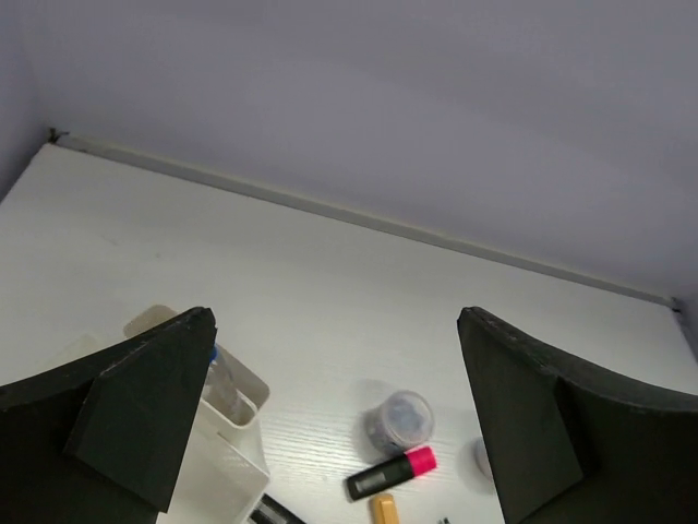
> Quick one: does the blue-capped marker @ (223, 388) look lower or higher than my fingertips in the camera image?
lower
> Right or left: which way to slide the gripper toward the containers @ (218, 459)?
left
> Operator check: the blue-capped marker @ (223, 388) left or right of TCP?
left
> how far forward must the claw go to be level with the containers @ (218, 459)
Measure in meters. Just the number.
0.024
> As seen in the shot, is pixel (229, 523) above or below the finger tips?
below
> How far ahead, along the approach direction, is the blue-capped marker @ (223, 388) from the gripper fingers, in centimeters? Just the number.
5.6
